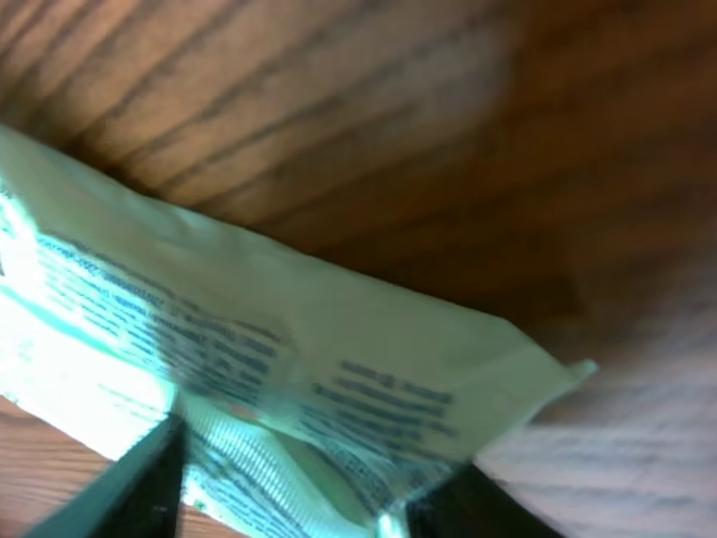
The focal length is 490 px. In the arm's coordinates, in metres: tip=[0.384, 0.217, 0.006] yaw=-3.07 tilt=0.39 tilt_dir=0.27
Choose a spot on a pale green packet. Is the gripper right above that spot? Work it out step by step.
Pale green packet: pixel (139, 313)
Spot straight below the gripper: (291, 444)
Error right in the picture ≈ -0.033 m
Error up in the picture ≈ 0.022 m
Picture right, in the arm's axes = (cos(yaw), sin(yaw)) = (cos(-3.07), sin(-3.07)) = (-0.997, -0.072)
Picture up, in the arm's axes = (-sin(yaw), cos(yaw)) = (0.072, -0.997)
Move = error right · picture right + error up · picture up = -0.033 · (-0.997, -0.072) + 0.022 · (0.072, -0.997) = (0.034, -0.020) m
Goal = tip + move = (0.384, 0.217) + (0.034, -0.020) = (0.418, 0.197) m
Distance to move = √(0.034² + (-0.020)²) = 0.039 m
Lined up (within 0.02 m)? 0.039 ≥ 0.02, so no
